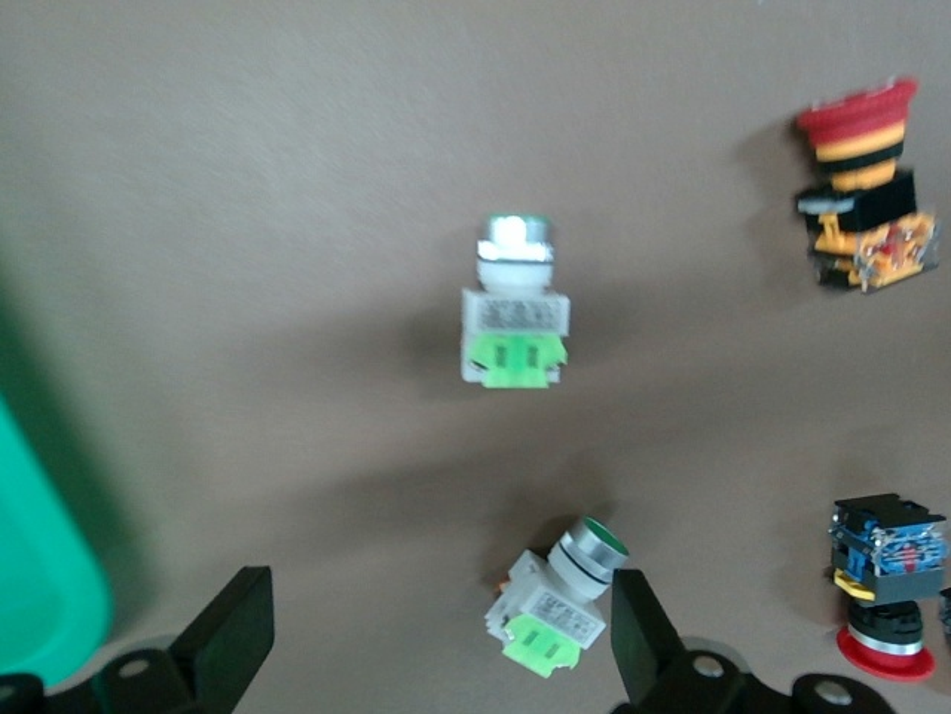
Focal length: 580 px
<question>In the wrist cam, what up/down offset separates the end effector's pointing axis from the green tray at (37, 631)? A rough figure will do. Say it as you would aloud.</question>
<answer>Down forty-four millimetres</answer>
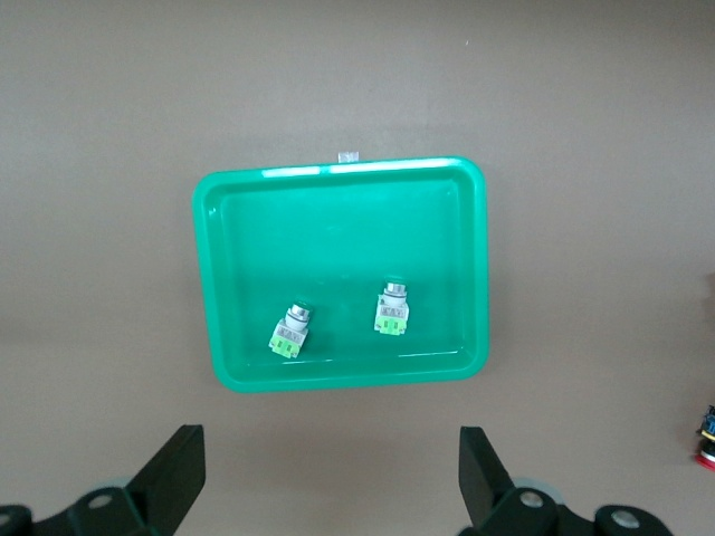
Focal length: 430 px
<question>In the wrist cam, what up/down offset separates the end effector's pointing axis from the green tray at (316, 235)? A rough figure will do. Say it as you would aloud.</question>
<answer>Up seventy-six millimetres</answer>
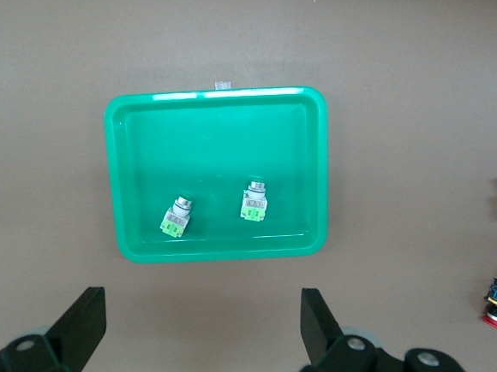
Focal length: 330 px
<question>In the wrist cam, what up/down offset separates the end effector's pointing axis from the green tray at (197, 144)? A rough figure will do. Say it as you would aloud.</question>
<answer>Up seventy-one millimetres</answer>
